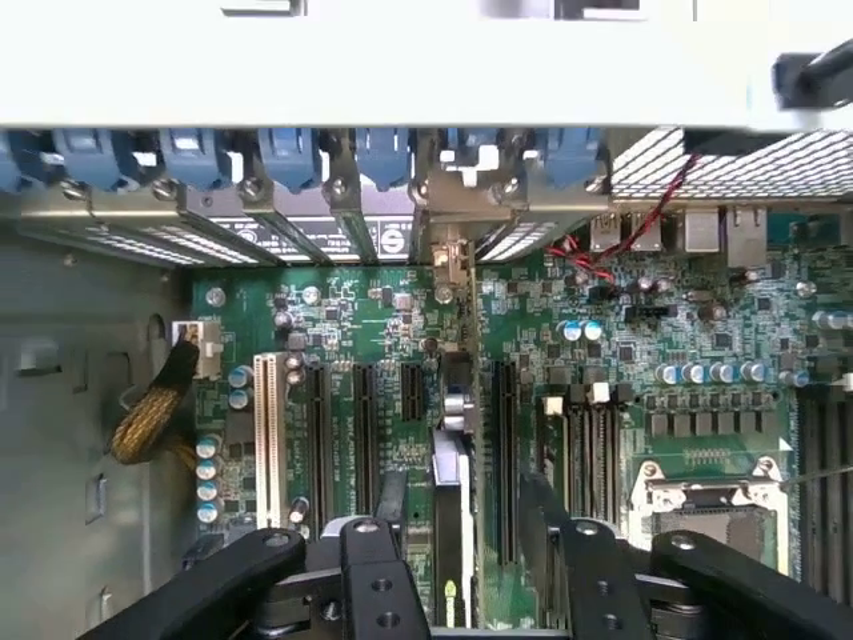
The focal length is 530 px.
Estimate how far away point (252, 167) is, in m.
0.119
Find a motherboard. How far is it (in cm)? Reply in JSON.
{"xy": [647, 386], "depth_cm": 23.8}
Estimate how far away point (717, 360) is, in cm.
24.0
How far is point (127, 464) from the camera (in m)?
0.172
